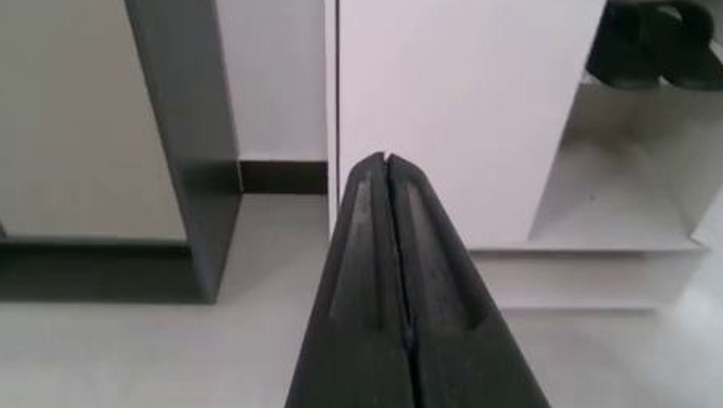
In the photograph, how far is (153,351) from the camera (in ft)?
2.164

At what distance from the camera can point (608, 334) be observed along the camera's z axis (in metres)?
0.696

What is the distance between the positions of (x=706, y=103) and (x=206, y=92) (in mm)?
589

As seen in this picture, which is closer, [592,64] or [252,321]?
[592,64]

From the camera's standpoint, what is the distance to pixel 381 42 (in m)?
0.447

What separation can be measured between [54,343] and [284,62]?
477mm

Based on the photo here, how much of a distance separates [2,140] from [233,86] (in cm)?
31.3

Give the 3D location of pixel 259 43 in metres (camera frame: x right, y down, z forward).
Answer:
(-0.140, -0.217, 0.709)

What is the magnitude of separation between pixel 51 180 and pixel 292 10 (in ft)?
1.162

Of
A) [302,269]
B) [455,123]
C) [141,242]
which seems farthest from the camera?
[302,269]

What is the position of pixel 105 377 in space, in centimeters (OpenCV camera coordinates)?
(-31.3, 21.1, 63.6)

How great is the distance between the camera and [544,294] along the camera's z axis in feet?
2.319

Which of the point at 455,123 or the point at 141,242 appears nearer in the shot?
the point at 455,123

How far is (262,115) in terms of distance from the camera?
0.786 m

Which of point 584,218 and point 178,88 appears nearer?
point 178,88

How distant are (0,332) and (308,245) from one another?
42.1 centimetres

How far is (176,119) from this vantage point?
53.2 cm

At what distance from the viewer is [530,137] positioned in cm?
52.2

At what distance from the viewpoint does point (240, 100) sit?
769mm

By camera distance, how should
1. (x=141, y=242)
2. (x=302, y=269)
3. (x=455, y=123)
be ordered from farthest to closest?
(x=302, y=269)
(x=141, y=242)
(x=455, y=123)

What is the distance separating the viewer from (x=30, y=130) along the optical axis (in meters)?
0.509

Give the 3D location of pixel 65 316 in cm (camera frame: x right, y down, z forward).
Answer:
(-39.6, 15.1, 69.2)

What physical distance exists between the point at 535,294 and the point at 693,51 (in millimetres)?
338
